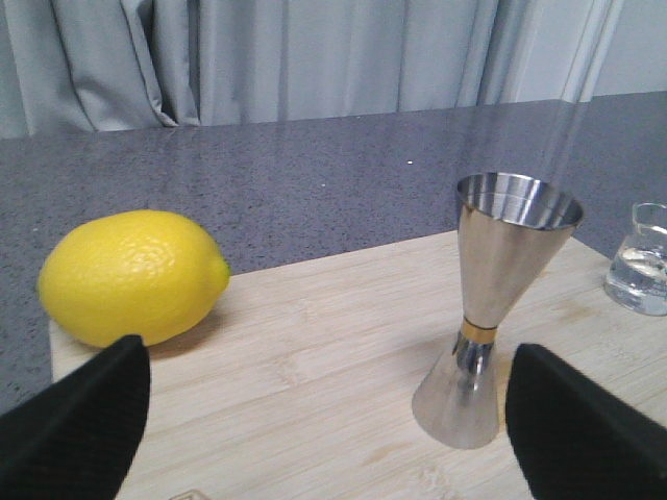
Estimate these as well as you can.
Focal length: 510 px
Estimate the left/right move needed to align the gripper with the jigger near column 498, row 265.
Roughly 0.062 m right.
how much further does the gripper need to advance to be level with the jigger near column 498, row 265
About 0.075 m along the axis.
